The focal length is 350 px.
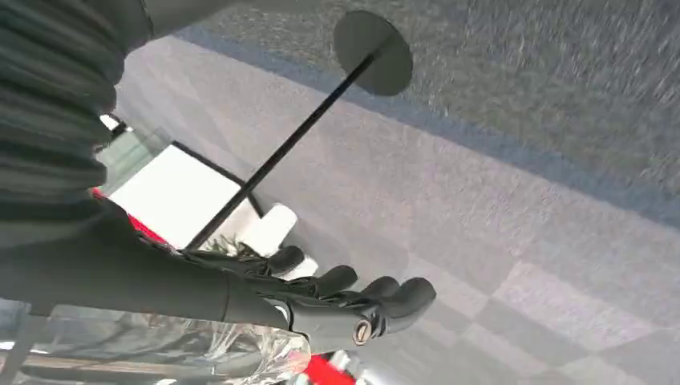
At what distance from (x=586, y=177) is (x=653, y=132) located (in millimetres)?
205

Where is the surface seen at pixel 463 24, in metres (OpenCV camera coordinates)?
(0.290, -0.404, 0.818)

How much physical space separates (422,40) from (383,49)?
0.440ft

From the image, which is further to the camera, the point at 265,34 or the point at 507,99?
the point at 265,34

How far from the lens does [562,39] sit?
0.713 metres

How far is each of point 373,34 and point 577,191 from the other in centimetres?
73.8

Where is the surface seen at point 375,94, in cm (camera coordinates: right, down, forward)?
(11.9, -34.2, 118.0)

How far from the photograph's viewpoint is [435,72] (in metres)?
0.967

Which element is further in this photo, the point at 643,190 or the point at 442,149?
the point at 442,149

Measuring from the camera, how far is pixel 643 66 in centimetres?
66.5

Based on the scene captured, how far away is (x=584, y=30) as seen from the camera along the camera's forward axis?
677mm

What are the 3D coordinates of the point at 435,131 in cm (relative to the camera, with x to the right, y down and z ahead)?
(31.3, -20.9, 114.1)

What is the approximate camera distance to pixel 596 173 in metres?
0.902

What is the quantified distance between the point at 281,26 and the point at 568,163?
3.356 ft

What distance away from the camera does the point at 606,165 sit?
865 mm

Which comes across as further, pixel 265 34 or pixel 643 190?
pixel 265 34

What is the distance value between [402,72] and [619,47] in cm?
52.2

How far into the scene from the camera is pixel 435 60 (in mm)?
941

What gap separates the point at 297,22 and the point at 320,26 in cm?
10.5

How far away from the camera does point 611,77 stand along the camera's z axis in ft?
2.330

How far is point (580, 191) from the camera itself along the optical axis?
0.976 metres
